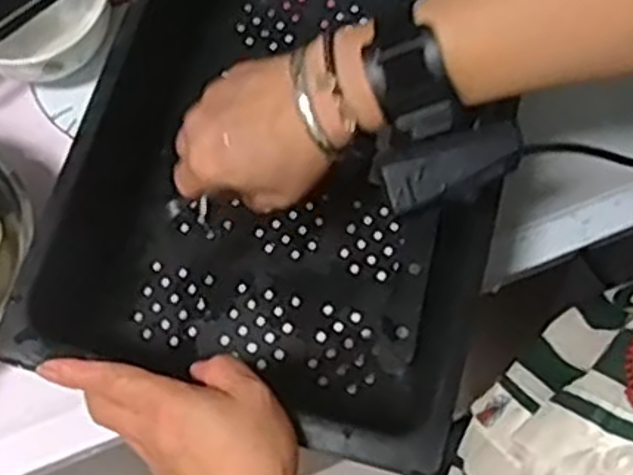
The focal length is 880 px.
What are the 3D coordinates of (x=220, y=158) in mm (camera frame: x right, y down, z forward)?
(-49, -41, 449)

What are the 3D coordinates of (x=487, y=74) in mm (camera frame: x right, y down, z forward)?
(79, -76, 408)

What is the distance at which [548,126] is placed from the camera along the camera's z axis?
61.6 cm

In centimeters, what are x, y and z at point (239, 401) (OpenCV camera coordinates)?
(-3.7, 7.9, 42.1)

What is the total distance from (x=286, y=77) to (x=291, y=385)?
0.651ft

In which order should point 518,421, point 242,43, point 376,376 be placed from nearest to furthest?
point 518,421
point 376,376
point 242,43

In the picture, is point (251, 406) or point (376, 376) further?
point (376, 376)

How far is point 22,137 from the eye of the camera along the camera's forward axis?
1.977 feet

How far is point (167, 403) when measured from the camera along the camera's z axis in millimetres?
417

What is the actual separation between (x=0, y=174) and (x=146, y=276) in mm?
111

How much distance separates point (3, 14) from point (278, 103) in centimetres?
24.3

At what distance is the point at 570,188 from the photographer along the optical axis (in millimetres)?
581

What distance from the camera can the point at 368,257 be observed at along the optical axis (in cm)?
56.9

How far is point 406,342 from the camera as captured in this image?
0.528m

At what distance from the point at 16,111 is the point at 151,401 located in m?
0.280

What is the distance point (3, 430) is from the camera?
52.7 centimetres

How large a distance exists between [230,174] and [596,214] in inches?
10.15

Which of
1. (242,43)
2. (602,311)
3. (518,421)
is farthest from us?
(242,43)

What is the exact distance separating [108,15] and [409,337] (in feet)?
1.002

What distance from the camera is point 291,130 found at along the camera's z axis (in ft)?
1.416

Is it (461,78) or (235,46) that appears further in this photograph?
(235,46)

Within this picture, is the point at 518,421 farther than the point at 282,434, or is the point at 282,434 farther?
the point at 282,434

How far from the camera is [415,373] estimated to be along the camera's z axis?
532mm
